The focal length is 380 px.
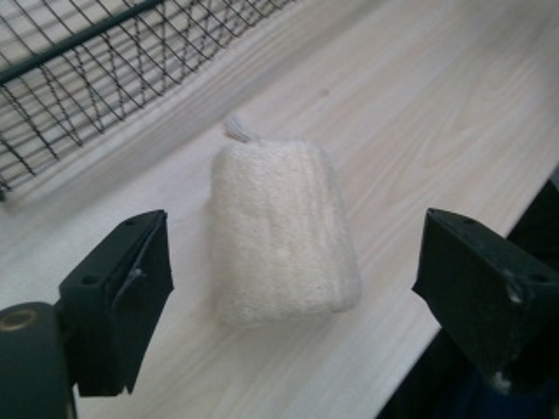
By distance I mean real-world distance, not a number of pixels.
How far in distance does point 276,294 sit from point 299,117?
0.131m

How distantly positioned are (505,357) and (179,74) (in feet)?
0.697

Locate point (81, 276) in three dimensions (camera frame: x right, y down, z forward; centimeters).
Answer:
(-3.6, 1.2, 6.6)

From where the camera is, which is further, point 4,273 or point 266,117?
point 266,117

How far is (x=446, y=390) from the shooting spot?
274 millimetres

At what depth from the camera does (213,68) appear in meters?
0.231

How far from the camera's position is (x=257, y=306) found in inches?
5.79

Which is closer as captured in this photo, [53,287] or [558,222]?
[53,287]

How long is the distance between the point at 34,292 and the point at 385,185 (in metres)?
0.205

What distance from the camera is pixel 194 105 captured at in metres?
0.222

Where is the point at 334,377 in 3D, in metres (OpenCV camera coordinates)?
(0.029, 0.090, 0.204)

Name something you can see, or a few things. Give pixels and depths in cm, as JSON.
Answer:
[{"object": "loofah", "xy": [282, 233], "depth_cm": 15.4}]

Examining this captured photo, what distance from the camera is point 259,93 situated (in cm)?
23.6

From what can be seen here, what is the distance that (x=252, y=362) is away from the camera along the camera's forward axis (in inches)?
7.68

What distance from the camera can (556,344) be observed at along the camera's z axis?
0.071 m

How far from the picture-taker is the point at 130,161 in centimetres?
20.3

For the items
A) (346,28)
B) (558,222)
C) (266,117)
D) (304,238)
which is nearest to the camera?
(304,238)

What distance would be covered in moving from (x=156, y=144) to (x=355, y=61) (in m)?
0.147
